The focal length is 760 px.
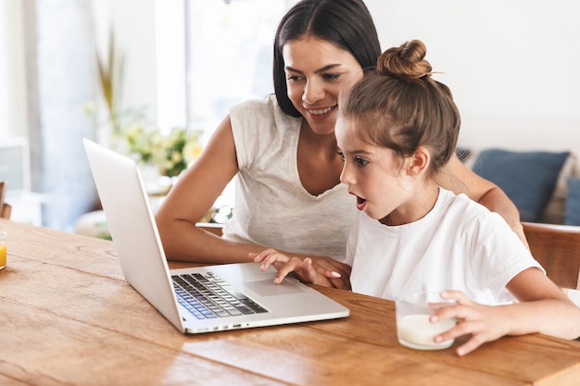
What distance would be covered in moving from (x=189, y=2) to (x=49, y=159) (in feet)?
5.20

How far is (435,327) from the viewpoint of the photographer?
107 centimetres

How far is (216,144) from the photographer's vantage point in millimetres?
1907

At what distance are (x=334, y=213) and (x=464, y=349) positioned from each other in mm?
899

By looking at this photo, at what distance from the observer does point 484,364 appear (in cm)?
103

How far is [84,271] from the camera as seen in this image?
1.56m

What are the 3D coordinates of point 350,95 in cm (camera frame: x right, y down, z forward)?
(12, -20, 155)

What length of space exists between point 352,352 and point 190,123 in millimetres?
4870

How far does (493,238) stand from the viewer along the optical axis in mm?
1388

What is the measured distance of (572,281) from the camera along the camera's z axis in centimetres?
157

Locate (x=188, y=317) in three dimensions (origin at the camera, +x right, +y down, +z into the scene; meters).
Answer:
(-0.16, 0.20, 1.21)

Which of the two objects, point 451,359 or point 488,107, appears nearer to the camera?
point 451,359

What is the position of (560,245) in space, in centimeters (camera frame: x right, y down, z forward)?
(56, 11, 158)

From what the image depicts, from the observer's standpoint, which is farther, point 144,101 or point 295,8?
point 144,101

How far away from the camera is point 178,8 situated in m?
5.66

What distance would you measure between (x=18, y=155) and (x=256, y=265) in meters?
3.54

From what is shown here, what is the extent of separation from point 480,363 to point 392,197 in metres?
0.52

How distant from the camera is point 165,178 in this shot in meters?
3.73

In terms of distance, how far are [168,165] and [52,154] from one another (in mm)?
1941

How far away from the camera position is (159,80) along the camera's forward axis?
5.58m

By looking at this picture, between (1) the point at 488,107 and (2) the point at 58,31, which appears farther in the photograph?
(2) the point at 58,31

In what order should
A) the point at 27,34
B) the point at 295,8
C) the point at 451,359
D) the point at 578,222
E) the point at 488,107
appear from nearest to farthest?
the point at 451,359 → the point at 295,8 → the point at 578,222 → the point at 488,107 → the point at 27,34

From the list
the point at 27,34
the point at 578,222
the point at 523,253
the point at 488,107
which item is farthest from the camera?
the point at 27,34
